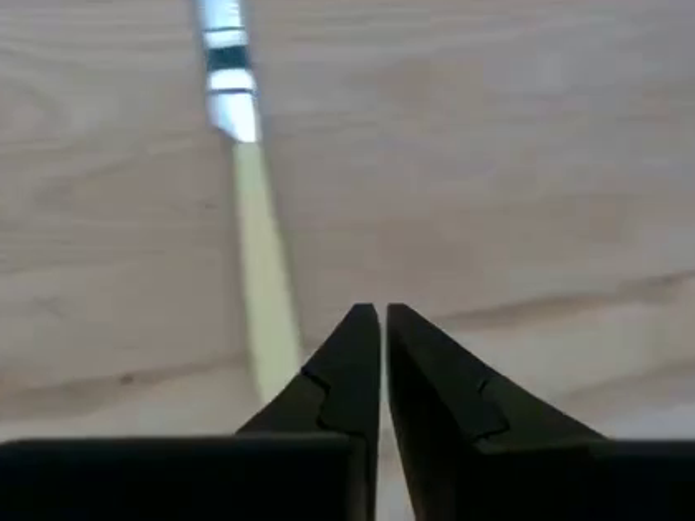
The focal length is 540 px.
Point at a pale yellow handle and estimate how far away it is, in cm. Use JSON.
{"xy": [263, 258], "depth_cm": 22.0}
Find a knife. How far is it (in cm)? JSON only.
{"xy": [222, 27], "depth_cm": 20.1}
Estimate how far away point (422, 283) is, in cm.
23.7
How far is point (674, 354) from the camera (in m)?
0.27
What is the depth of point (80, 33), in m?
0.19
